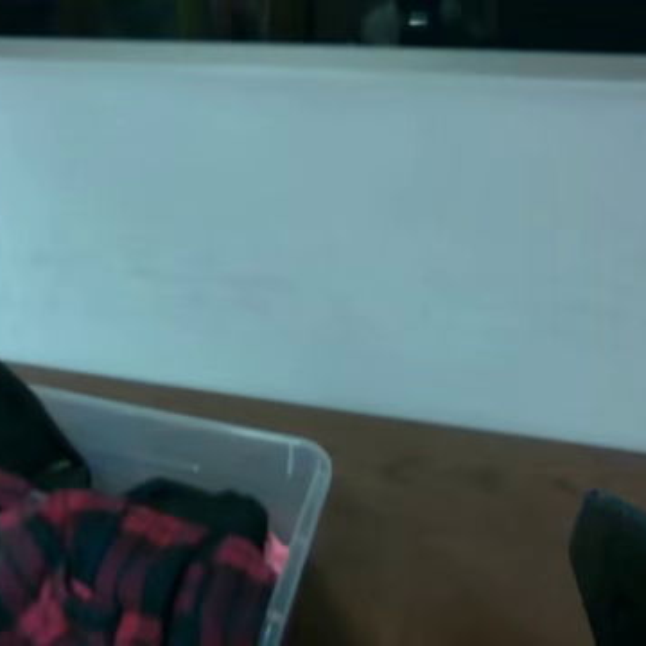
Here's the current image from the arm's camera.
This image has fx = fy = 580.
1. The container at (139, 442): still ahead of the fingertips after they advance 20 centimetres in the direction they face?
yep
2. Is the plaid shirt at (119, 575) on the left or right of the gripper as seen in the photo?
left
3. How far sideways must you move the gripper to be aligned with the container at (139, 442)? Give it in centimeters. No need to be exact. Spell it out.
left: eleven centimetres
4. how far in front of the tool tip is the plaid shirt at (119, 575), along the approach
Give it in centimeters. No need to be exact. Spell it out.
fourteen centimetres
